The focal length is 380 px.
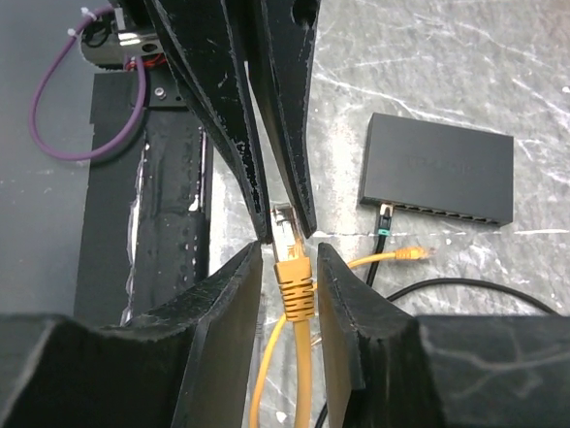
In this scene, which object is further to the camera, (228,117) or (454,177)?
(454,177)

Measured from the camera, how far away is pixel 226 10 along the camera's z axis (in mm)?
102

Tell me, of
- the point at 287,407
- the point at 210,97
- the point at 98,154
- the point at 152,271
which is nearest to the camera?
the point at 210,97

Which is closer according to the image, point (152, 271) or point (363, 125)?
point (152, 271)

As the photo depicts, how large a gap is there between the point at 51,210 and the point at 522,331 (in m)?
0.461

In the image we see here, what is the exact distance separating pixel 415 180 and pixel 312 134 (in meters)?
0.126

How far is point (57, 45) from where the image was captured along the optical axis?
46.2cm

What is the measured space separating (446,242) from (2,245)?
46.2 centimetres

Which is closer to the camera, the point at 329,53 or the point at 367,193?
the point at 367,193

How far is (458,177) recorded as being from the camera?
395 mm

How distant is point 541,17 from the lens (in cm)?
47.9

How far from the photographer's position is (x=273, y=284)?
1.286 ft

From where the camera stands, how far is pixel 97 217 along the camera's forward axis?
1.331ft

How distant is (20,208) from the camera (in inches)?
16.14

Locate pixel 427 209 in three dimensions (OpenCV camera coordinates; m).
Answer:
(0.148, -0.005, 0.389)

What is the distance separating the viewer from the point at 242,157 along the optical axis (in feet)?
0.413

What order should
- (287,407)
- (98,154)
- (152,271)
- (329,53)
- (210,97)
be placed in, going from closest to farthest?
(210,97)
(287,407)
(152,271)
(98,154)
(329,53)

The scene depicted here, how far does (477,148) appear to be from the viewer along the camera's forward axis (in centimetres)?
40.3

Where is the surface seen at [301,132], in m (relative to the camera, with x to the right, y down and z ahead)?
(0.006, -0.027, 0.126)

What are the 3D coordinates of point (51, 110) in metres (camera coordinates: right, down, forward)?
(-0.265, -0.118, 0.439)

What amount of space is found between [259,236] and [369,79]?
371 millimetres

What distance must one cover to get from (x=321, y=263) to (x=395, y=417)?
88mm

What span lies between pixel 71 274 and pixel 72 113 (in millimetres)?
183
